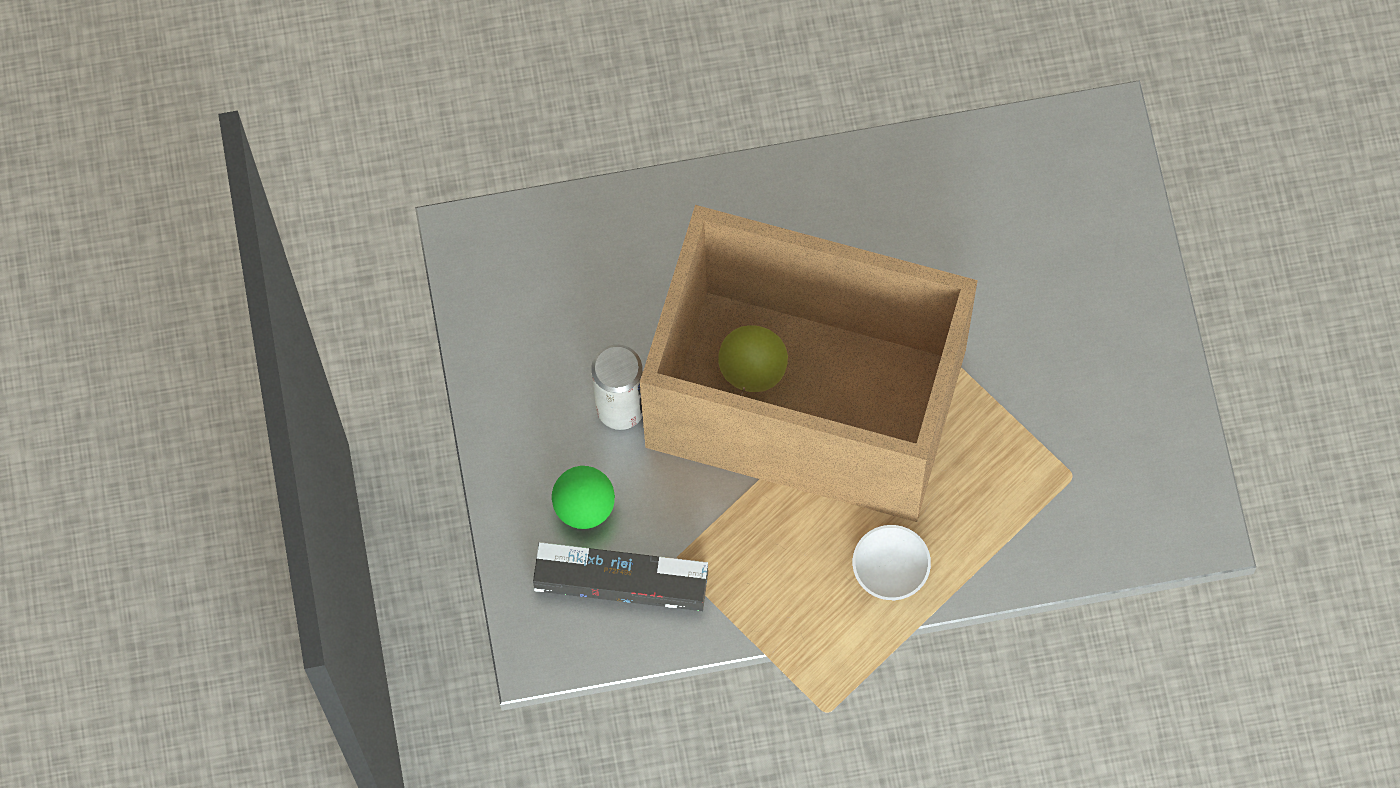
camera range to the bowl @ x=891, y=562 (m)	3.97
farthest of the box @ x=620, y=576 and the spot at pixel x=78, y=201	spot at pixel x=78, y=201
the ball @ x=583, y=497 depth estimate (m)	3.93
range the ball @ x=583, y=497 to the can @ x=617, y=386 (m)	0.13
the can @ x=617, y=386 distance from viewpoint (m)	3.90
farther from lens, the spot at pixel x=540, y=587 or the spot at pixel x=897, y=57	spot at pixel x=897, y=57
